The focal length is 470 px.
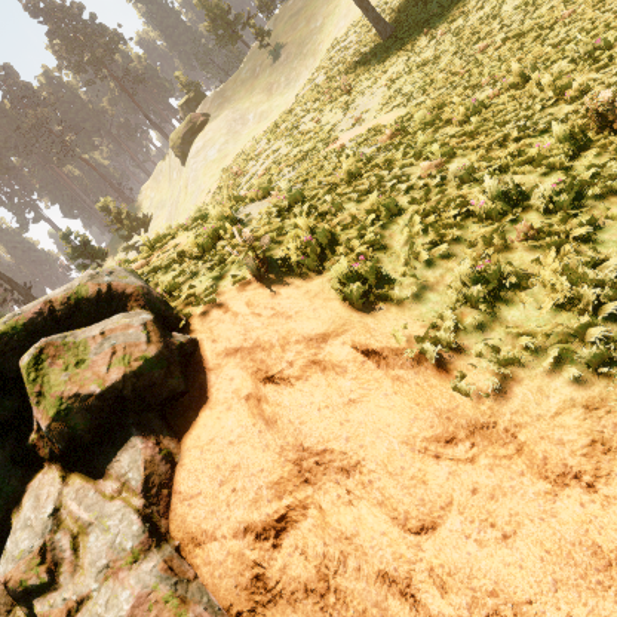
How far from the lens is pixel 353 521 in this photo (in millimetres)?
4549

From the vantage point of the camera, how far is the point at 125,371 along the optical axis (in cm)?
511

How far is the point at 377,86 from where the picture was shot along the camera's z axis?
19.6m

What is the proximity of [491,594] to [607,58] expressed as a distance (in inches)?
392

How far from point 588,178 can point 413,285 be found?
272 cm

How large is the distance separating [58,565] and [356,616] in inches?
109

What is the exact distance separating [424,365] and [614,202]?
131 inches

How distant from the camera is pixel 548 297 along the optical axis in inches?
215

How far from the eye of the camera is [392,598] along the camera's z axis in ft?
13.6

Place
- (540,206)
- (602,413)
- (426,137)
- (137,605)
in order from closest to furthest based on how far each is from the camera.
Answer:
1. (137,605)
2. (602,413)
3. (540,206)
4. (426,137)

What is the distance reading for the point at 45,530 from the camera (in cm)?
454

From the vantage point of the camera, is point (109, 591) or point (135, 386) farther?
point (135, 386)

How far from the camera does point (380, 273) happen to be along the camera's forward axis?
621cm

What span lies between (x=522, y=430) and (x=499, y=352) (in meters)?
0.87

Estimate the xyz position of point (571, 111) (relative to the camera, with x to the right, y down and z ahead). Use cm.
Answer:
(442, -338, 849)

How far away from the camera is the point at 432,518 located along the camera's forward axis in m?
4.41

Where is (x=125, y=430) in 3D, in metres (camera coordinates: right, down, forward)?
(-2.05, 1.35, 5.14)

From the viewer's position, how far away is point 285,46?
44559 mm

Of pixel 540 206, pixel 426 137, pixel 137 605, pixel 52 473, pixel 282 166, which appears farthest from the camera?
pixel 282 166

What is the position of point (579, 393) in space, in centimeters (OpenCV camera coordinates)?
(243, 75, 472)

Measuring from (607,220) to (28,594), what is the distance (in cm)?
741

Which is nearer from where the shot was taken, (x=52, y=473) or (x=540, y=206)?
(x=52, y=473)

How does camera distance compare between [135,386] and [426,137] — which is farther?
[426,137]
